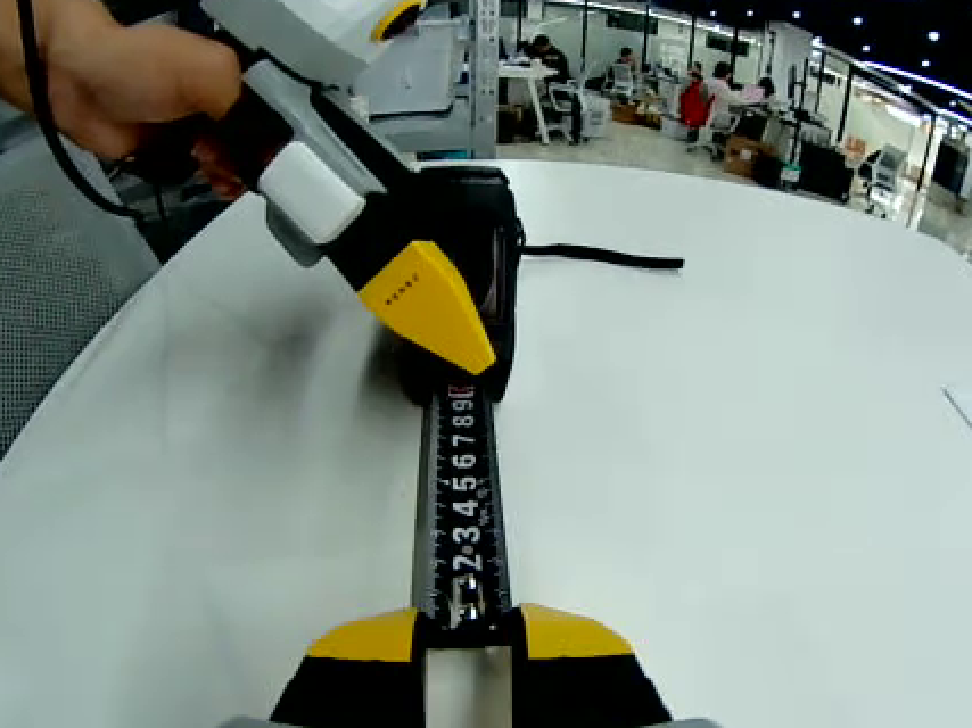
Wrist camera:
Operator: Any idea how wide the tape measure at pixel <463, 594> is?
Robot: 0.025 m
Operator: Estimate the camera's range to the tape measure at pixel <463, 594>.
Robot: 0.118 m
